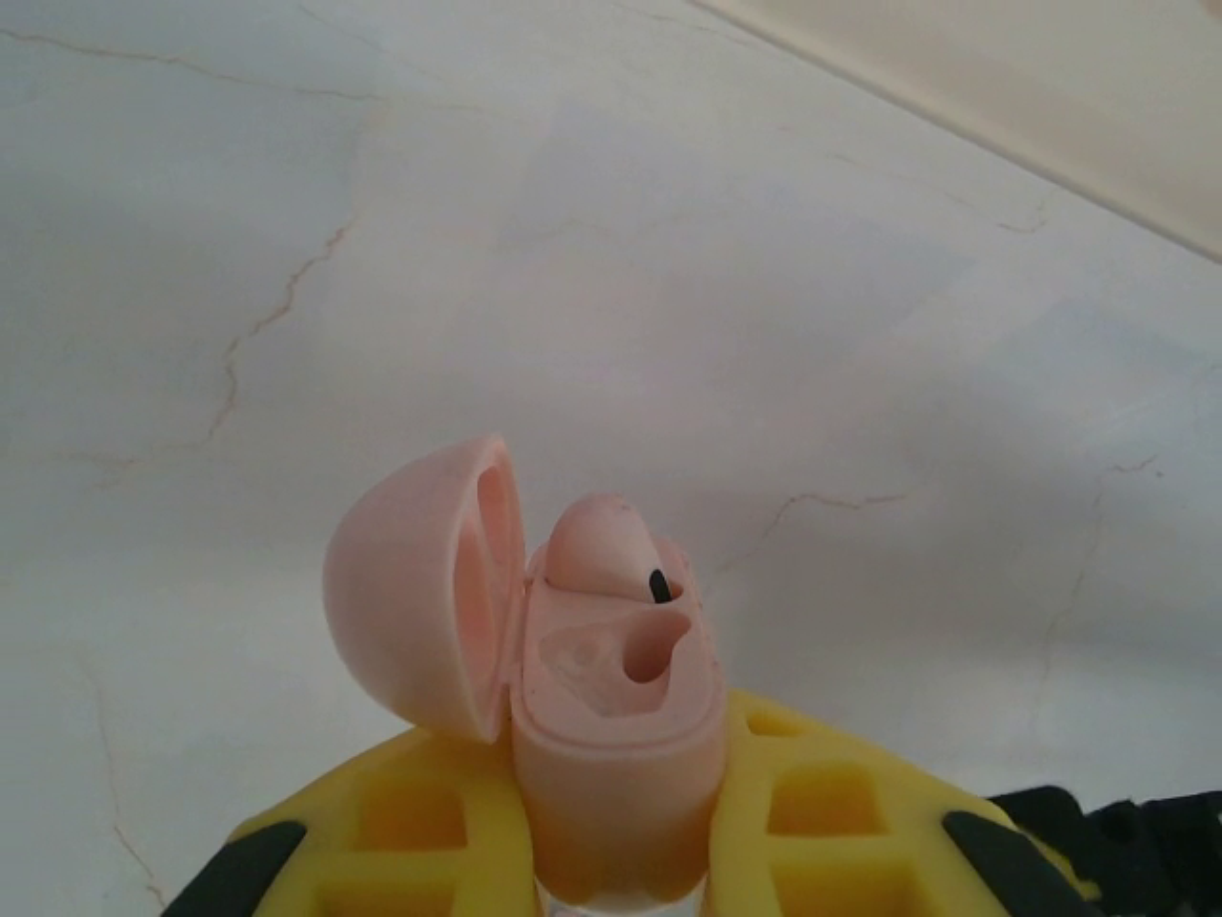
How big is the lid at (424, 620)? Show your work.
Actual size ≈ 2.8 cm
Edges: (424, 457), (424, 726)
Size in pixels = 726 - 457 = 269 px
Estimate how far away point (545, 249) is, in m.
0.314
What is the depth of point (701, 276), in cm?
34.9
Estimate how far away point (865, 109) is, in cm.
46.5
